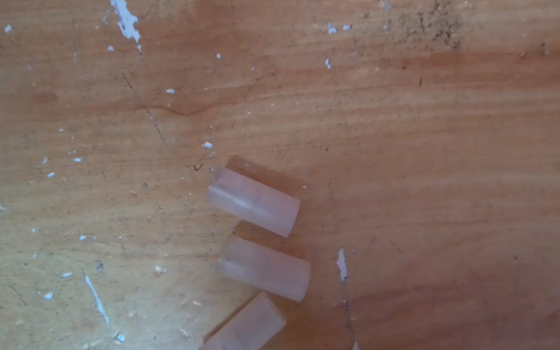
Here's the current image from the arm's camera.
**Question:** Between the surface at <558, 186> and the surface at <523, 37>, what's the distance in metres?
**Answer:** 0.063 metres

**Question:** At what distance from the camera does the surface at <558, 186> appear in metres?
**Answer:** 0.135 metres

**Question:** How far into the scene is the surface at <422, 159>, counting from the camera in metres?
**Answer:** 0.134 metres

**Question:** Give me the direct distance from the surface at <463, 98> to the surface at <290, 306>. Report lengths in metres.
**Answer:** 0.113 metres

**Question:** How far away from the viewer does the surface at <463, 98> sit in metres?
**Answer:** 0.137 metres

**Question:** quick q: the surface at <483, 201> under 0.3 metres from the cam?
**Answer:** yes

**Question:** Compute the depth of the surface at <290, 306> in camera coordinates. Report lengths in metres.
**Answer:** 0.127 metres

